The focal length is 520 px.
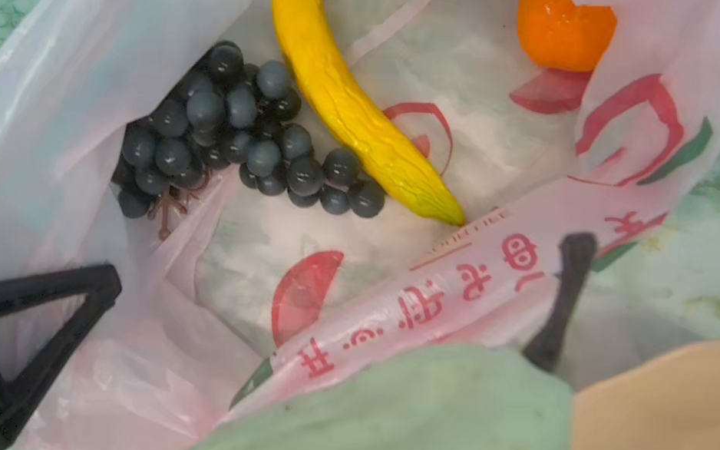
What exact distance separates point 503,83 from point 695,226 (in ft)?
0.35

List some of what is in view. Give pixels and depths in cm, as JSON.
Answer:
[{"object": "small orange fruit", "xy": [560, 24], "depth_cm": 23.9}, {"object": "yellow banana", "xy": [320, 57], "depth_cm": 25.7}]

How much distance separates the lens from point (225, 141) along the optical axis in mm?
257

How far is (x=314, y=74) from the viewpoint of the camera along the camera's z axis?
257mm

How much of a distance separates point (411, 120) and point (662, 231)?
12.7 centimetres

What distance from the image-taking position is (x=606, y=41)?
9.27 inches

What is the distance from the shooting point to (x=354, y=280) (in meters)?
0.28

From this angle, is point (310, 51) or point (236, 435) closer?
point (236, 435)

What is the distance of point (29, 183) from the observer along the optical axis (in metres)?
0.19

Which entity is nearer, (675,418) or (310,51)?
(675,418)

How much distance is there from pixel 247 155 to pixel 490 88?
0.13 meters

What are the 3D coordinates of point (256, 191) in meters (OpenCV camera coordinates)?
(-0.060, -0.018, 0.291)

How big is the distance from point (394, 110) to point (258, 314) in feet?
0.42

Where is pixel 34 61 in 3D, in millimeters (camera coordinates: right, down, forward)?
(-109, -51, 158)

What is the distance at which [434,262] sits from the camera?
214 mm

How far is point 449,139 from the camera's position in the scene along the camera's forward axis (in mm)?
277

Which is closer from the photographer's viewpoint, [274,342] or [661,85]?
[661,85]

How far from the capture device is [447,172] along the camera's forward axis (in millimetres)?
275
